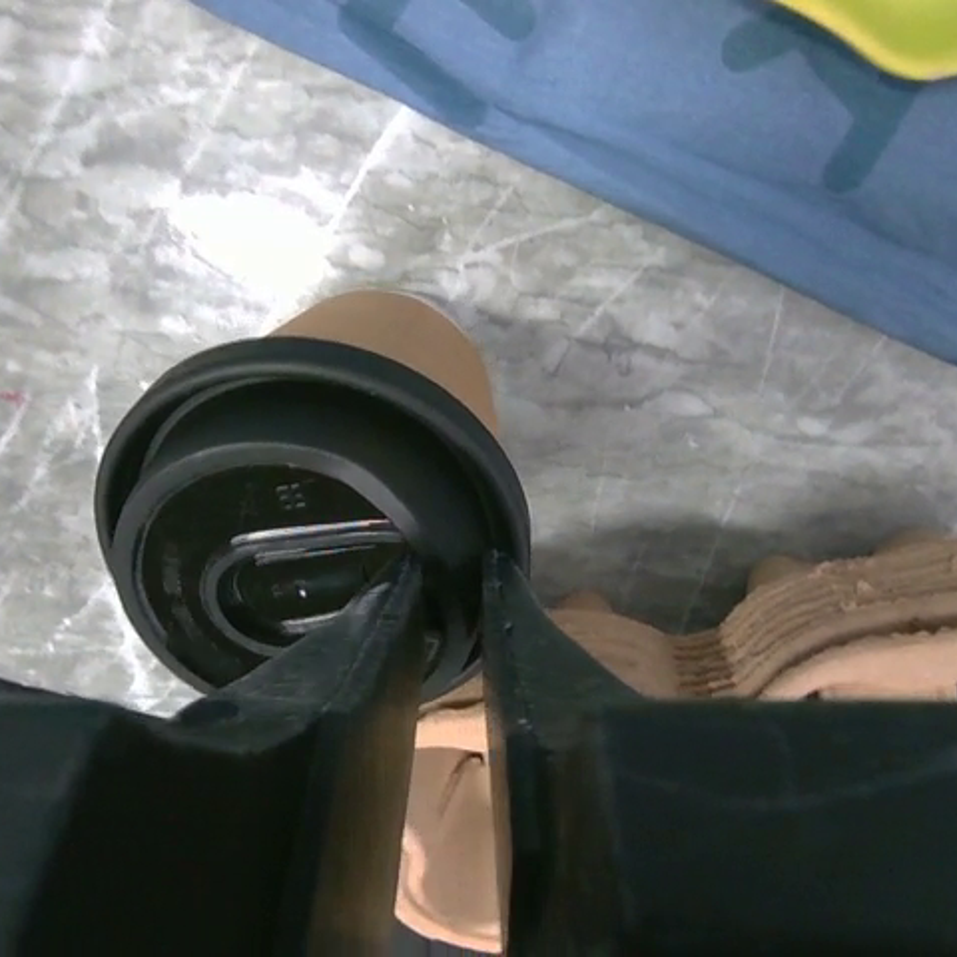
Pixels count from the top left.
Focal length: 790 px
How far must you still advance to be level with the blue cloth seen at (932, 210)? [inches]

Roughly 4.0 inches.

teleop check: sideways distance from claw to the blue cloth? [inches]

4.8 inches right.

